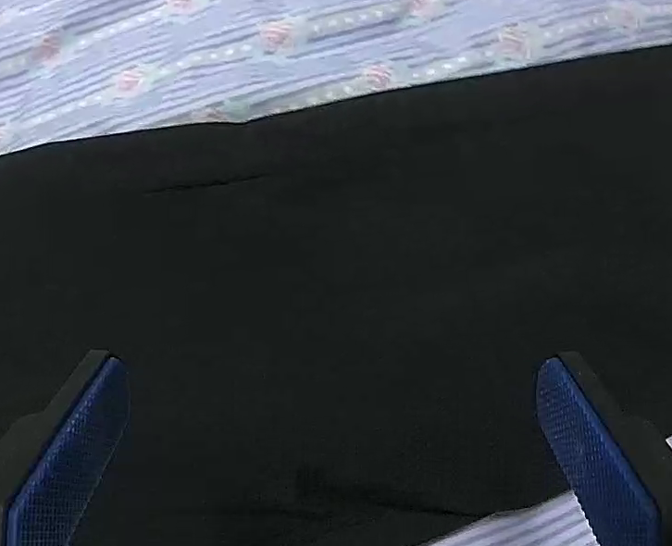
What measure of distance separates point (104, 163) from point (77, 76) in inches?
2.72

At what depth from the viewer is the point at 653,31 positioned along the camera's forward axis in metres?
0.301

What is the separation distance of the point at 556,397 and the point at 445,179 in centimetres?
16.6

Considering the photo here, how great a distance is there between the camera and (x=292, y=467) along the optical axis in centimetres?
21.4

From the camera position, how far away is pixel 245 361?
228 millimetres

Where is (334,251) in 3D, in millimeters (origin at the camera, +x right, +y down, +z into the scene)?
(-1, -9, 245)

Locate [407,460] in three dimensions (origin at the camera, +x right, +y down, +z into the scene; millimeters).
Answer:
(28, 74, 216)

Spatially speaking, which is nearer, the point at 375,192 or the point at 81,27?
the point at 375,192

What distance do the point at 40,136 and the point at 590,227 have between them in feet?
0.932

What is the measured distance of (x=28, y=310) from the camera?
0.756 ft

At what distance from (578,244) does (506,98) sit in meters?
0.085

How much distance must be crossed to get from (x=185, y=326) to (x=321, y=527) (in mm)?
99

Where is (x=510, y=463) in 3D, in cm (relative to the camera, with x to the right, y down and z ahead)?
(7.0, 7.9, 21.6)

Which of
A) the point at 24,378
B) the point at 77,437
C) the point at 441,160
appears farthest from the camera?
the point at 441,160

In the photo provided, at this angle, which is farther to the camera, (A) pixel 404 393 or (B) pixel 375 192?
(B) pixel 375 192

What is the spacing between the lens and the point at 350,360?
0.229 meters

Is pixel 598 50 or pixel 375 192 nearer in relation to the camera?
pixel 375 192

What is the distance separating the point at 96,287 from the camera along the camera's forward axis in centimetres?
23.6

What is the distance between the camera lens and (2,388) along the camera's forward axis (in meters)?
0.217

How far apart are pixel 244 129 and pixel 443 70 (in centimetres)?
11.0

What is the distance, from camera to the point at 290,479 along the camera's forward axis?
21.2cm

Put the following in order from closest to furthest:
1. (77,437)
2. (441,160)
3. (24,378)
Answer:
(77,437) → (24,378) → (441,160)

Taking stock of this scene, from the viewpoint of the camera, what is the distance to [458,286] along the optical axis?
0.789 ft
